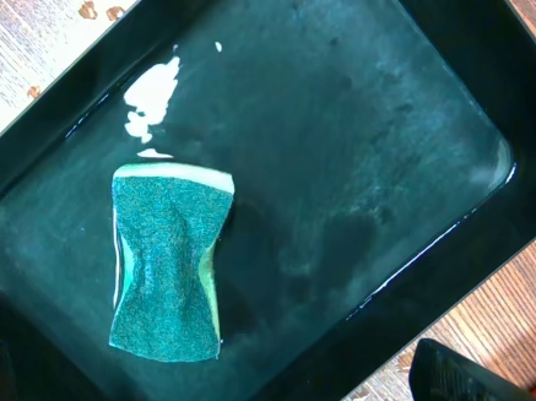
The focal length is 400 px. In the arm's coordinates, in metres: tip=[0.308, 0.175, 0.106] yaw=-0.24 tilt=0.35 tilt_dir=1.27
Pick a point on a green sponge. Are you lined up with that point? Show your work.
Green sponge: pixel (171, 195)
Going straight down, the gripper lands at: (208, 276)
Gap right in the image ≈ -0.016 m
Gap up in the image ≈ 0.036 m
Image right, in the arm's axes = (cos(yaw), sin(yaw)) = (cos(-0.24), sin(-0.24)) = (0.971, -0.238)
Image up, in the arm's axes = (-sin(yaw), cos(yaw)) = (0.238, 0.971)
Move = gap right * image right + gap up * image up = -0.016 * (0.971, -0.238) + 0.036 * (0.238, 0.971) = (-0.007, 0.039) m
Goal = tip + move = (0.308, 0.175) + (-0.007, 0.039) = (0.301, 0.214) m
Length of the move = sqrt((-0.007)^2 + 0.039^2) = 0.040 m
Lined up (within 0.02 m)? 0.040 >= 0.02, so no
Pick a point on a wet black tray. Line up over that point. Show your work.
Wet black tray: pixel (386, 114)
Going straight down, the gripper lands at: (208, 276)
Gap right in the image ≈ 0.091 m
Gap up in the image ≈ 0.078 m
Image right, in the arm's axes = (cos(yaw), sin(yaw)) = (cos(-0.24), sin(-0.24)) = (0.971, -0.238)
Image up, in the arm's axes = (-sin(yaw), cos(yaw)) = (0.238, 0.971)
Move = gap right * image right + gap up * image up = 0.091 * (0.971, -0.238) + 0.078 * (0.238, 0.971) = (0.107, 0.054) m
Goal = tip + move = (0.308, 0.175) + (0.107, 0.054) = (0.415, 0.229) m
Length of the move = sqrt(0.107^2 + 0.054^2) = 0.120 m
Lined up before the move (within 0.02 m)? 0.120 >= 0.02, so no
